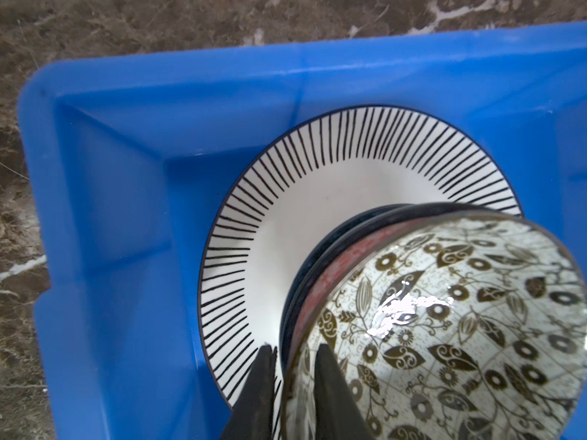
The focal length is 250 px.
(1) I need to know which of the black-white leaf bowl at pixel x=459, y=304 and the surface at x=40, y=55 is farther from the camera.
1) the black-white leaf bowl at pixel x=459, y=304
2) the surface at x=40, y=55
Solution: 2
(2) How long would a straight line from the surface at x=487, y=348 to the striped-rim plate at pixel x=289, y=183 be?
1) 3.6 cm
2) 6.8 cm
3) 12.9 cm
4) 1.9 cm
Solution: 3
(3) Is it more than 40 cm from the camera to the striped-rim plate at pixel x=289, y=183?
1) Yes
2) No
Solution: 2
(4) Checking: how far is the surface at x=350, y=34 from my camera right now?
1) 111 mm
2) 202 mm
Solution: 2
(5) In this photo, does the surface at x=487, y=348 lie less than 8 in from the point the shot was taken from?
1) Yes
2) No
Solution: 1
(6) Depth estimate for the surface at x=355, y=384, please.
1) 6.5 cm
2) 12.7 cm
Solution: 2
